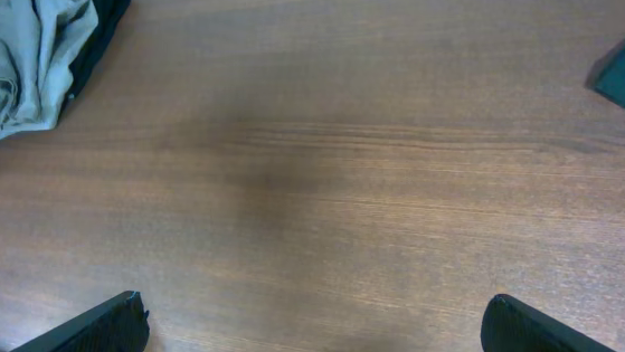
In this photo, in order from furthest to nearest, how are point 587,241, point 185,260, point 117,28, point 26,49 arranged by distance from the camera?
1. point 117,28
2. point 26,49
3. point 185,260
4. point 587,241

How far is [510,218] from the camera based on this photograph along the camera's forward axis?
0.362 metres

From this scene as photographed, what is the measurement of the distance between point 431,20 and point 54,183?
613mm

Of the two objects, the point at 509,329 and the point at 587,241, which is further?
the point at 587,241

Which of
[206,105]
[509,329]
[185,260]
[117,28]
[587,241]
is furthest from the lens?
[117,28]

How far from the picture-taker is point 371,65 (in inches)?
19.37

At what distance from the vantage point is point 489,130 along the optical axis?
1.335 feet

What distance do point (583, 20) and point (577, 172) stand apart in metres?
0.207

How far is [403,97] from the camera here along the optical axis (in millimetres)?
456

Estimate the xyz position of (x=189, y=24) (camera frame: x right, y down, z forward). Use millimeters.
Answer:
(-217, -269, 642)

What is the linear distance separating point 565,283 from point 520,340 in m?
0.314

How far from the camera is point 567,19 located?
440 mm

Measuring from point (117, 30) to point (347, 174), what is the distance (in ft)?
1.849

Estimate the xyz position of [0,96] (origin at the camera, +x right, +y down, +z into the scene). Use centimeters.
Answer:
(-49.7, -12.6, 57.6)

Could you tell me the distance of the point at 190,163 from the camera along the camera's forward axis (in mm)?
505

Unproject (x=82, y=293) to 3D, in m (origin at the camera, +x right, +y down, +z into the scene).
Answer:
(-0.296, 0.151, 0.463)

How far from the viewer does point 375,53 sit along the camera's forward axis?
49.9 cm

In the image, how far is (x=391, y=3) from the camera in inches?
20.88

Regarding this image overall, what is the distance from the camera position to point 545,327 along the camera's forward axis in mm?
72

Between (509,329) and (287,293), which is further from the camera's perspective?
(287,293)

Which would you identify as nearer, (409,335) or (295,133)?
(409,335)

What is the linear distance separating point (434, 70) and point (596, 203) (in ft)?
0.759

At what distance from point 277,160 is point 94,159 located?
31.0cm
